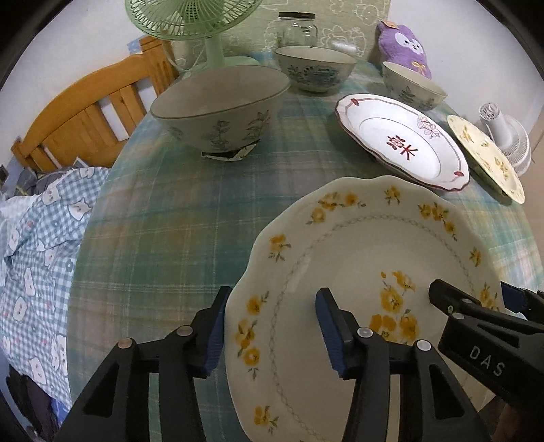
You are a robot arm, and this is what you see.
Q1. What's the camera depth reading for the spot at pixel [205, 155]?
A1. 7.7 inches.

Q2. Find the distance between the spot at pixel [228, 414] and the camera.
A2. 3.9 inches.

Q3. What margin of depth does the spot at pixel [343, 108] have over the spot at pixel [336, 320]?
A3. 4.4 inches.

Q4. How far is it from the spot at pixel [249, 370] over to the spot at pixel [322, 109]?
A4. 11.7 inches.

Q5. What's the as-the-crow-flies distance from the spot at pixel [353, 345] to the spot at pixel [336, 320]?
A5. 0.6 inches.

